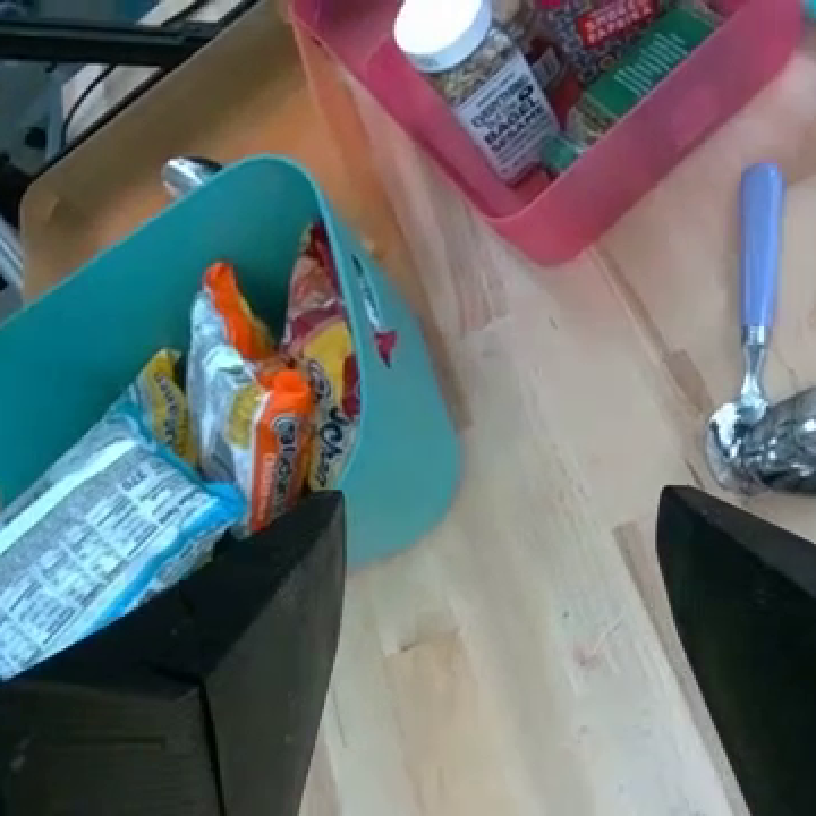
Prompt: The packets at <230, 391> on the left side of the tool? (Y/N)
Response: Y

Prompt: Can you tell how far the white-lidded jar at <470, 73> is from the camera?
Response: The depth is 13.4 in.

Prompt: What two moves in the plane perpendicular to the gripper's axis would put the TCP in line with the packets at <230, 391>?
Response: Shift 4.3 in left and 2.3 in down.

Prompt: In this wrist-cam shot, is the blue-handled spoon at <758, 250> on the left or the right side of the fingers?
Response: It's right for the blue-handled spoon at <758, 250>.

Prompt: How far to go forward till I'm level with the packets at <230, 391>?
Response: 8.8 in along the approach axis.

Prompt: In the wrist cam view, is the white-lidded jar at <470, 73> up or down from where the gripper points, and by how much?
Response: It's 3.1 in up.

